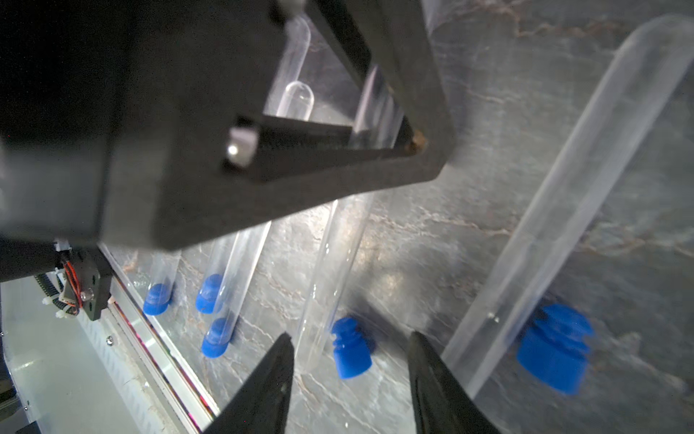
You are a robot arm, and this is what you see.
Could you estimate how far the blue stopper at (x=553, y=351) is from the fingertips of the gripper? Distance is 6.5 centimeters.
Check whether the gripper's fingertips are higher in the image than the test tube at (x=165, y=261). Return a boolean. False.
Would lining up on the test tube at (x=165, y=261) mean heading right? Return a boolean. False
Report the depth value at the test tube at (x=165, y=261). It's about 18.8 centimeters away.
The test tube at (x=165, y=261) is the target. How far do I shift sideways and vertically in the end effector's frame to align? Go 14.4 centimeters to the left and 2.9 centimeters down.
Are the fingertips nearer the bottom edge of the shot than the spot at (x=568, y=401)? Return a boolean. False.
